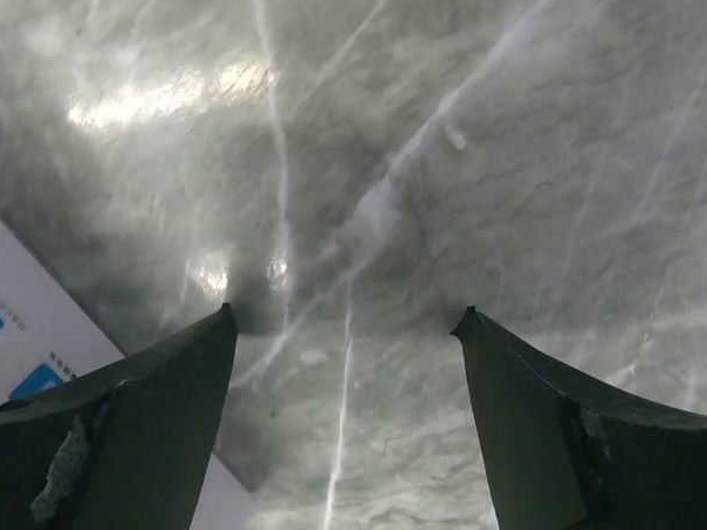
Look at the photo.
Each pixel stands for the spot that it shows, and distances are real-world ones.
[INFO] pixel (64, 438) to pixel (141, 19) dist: 10.0 cm
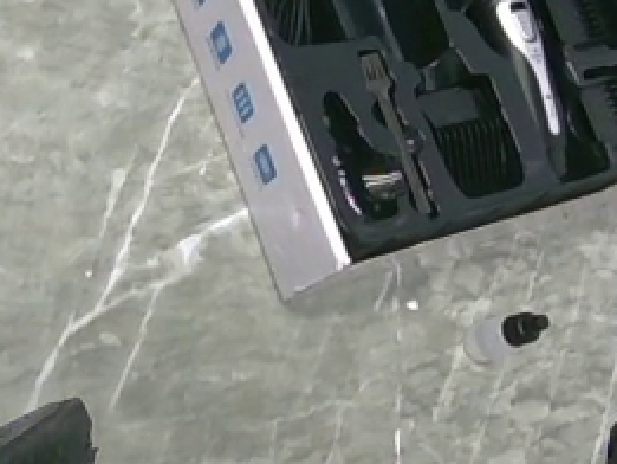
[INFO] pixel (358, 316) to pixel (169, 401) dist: 10.7 cm
